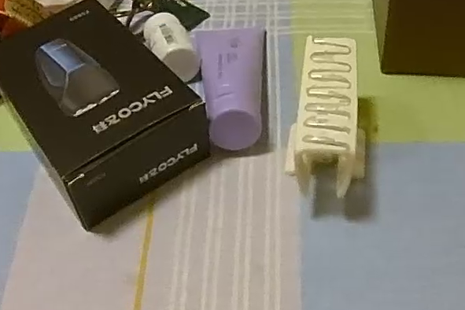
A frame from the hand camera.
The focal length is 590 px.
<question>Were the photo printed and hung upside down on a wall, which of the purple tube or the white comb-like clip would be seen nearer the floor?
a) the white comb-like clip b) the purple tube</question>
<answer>b</answer>
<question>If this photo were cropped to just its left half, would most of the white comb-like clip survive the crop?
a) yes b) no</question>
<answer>b</answer>
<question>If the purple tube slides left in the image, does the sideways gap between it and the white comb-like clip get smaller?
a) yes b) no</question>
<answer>b</answer>
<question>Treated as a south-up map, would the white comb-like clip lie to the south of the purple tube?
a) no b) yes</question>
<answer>a</answer>
